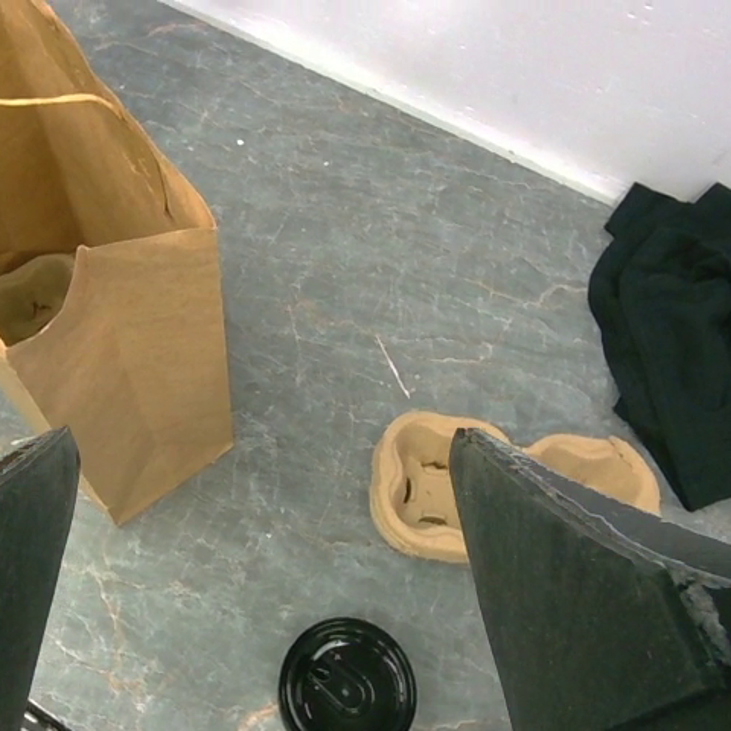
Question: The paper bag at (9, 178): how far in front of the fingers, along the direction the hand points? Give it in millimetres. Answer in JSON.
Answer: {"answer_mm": 356}

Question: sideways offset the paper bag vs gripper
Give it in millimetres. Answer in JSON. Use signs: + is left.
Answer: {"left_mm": 201}

